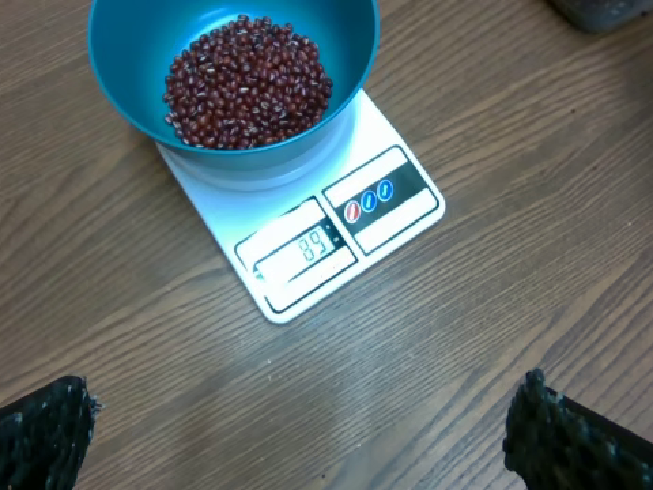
From the wrist camera's point of view, how high or low is the blue bowl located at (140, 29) relative to the gripper's aim? Roughly is fine.
Up 3 inches

What's the distance between the gripper's fingertips and the white scale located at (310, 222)? Roughly is fine.
Roughly 9 inches

How far must the jaws travel forward to reach the level of the blue bowl? Roughly is fine.
Roughly 10 inches

Is the target, the blue bowl, left or right of where the fingers are?
Left

